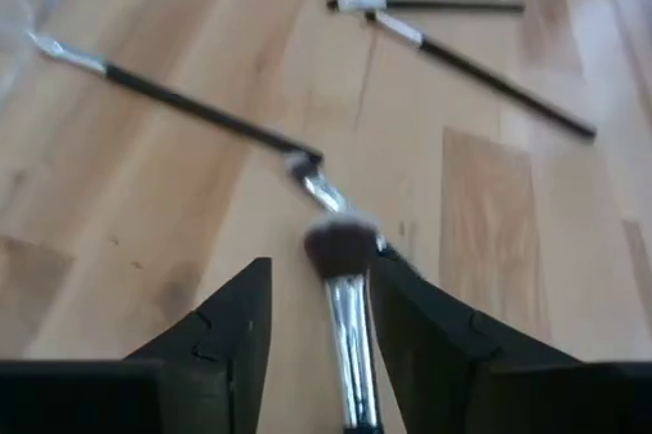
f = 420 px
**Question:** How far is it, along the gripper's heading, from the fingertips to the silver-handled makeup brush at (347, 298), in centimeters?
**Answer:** about 3.8 centimeters

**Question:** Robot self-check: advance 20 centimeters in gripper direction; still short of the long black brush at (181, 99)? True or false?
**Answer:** false

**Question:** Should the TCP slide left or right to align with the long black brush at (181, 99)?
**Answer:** left

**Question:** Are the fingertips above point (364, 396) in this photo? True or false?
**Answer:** true

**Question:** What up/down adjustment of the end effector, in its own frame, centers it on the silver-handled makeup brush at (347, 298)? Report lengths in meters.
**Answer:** 0.030 meters down

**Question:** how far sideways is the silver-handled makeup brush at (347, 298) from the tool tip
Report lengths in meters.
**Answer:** 0.012 meters to the right

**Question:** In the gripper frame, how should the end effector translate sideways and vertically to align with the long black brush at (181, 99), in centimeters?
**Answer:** 5.9 centimeters to the left, then 3.6 centimeters up

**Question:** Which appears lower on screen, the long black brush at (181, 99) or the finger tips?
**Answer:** the finger tips

